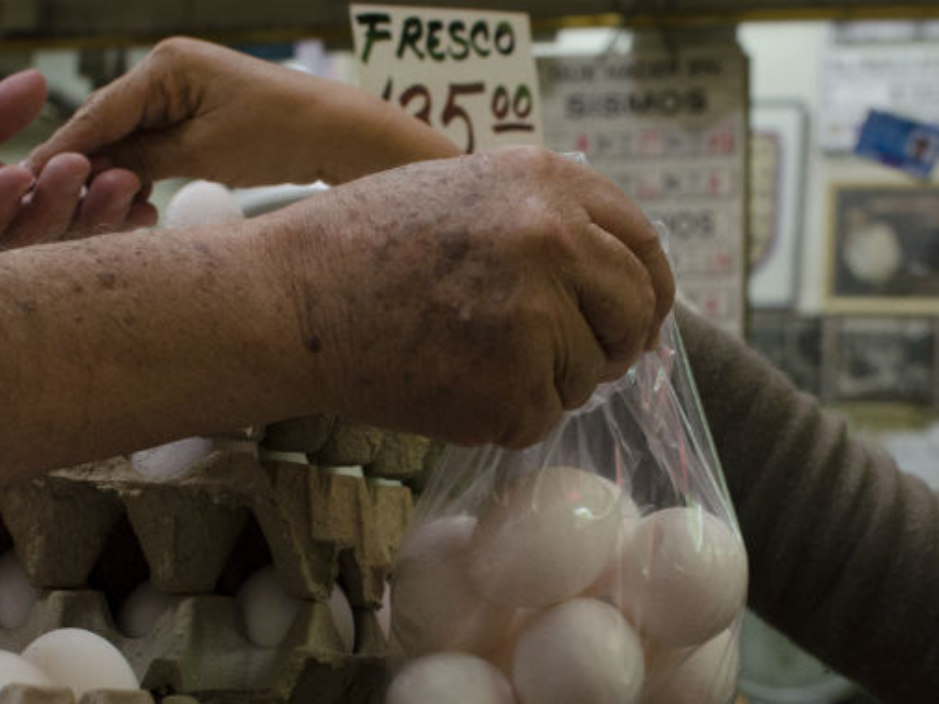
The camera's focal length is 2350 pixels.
distance camera the spot at 571,574
1) 792 mm
2) 1726 mm
1
Which has the lower depth value, the spot at 841,501 or the spot at 673,460?
1) the spot at 673,460
2) the spot at 841,501
1
Is the gap between the camera and the white egg at 546,537 smaller than 1000 mm?
1) Yes
2) No
1
